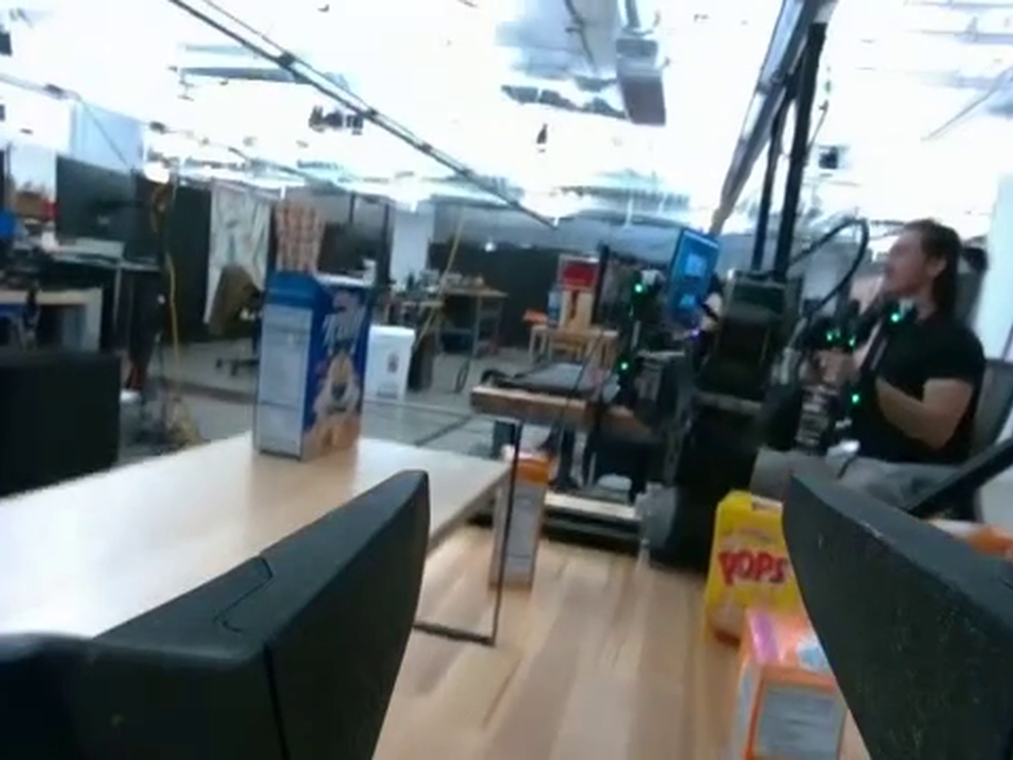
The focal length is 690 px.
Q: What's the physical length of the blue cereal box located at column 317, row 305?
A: 4.8 in
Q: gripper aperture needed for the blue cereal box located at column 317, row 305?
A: 2.9 in
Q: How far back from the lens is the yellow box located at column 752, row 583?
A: 22.6 in
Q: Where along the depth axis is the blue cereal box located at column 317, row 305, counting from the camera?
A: 17.6 in
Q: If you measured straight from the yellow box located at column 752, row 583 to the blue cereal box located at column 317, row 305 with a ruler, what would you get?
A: 16.1 in
